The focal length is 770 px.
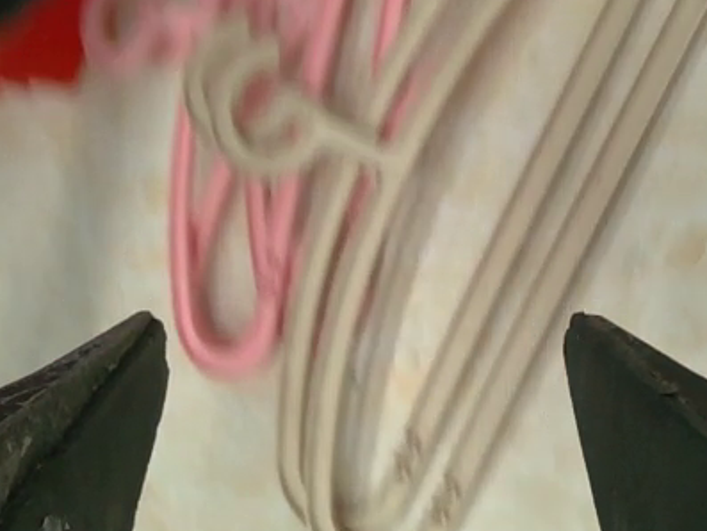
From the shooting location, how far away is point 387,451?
0.425 m

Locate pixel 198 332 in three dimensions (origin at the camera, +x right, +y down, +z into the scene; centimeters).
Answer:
(-9.6, 4.1, 49.1)

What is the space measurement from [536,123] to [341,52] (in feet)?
0.428

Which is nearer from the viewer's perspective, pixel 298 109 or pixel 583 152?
pixel 583 152

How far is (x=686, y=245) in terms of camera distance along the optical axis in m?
0.342

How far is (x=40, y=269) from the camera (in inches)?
23.48

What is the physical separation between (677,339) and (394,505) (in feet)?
0.575

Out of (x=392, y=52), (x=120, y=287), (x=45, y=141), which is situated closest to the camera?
(x=392, y=52)

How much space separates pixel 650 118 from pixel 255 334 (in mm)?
256

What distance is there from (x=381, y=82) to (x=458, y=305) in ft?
0.436

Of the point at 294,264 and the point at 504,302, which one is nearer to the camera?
the point at 504,302

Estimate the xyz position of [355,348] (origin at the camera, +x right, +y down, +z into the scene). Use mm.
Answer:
(2, 46, 438)

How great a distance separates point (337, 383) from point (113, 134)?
10.03 inches

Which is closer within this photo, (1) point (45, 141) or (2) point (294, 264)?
(2) point (294, 264)

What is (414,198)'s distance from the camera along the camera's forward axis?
16.52 inches

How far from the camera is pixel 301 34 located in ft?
1.516

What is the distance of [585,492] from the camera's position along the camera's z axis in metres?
0.365

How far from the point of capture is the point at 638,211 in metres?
0.353

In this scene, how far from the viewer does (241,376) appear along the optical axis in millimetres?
484

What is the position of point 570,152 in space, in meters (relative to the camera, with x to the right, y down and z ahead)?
(0.107, -0.056, 0.371)

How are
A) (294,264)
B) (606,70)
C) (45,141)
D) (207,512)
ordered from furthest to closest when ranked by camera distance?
1. (45,141)
2. (207,512)
3. (294,264)
4. (606,70)

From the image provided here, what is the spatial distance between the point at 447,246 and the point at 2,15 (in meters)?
0.256

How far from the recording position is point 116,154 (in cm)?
55.3
